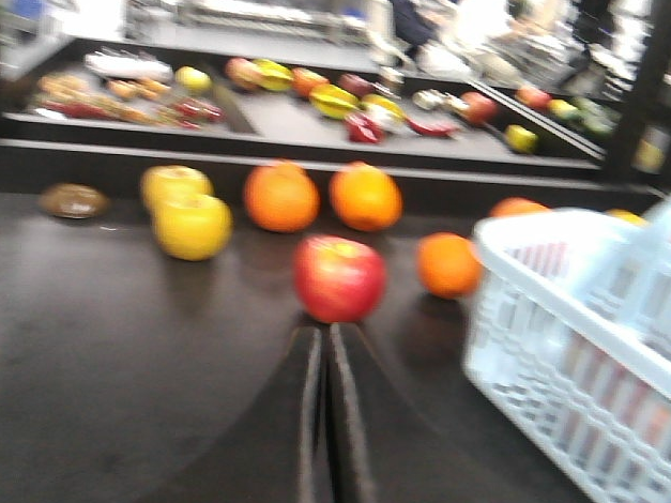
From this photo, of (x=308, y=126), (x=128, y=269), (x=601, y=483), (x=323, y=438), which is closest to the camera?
(x=323, y=438)

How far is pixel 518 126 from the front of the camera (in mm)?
1329

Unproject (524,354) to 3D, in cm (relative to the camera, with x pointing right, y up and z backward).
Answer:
(15.6, -8.5, -44.1)

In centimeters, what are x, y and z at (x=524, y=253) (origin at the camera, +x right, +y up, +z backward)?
(18.1, -0.2, -50.4)

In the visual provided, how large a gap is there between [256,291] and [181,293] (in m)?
0.082

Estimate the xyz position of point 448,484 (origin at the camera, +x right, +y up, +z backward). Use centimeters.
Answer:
(1.3, -2.7, -6.3)

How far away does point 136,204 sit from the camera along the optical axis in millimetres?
740

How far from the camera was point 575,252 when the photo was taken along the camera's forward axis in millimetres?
546

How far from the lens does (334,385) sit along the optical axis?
0.317 feet

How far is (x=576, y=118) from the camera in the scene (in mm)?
1530

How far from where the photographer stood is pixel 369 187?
2.409ft

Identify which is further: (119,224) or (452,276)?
(119,224)

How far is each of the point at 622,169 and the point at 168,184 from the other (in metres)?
0.777

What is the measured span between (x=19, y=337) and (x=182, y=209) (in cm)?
21.3

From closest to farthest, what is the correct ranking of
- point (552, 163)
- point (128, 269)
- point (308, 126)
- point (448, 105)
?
point (128, 269)
point (552, 163)
point (308, 126)
point (448, 105)

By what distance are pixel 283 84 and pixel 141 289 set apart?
3.328 ft

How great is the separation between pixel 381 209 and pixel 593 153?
58.5 centimetres

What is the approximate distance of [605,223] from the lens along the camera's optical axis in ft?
1.765

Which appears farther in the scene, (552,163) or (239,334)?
(552,163)

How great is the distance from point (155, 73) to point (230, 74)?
8.73 inches

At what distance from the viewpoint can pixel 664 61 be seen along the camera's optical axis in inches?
33.52

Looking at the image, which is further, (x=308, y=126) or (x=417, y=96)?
(x=417, y=96)

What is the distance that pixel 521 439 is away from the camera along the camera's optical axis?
46.6cm
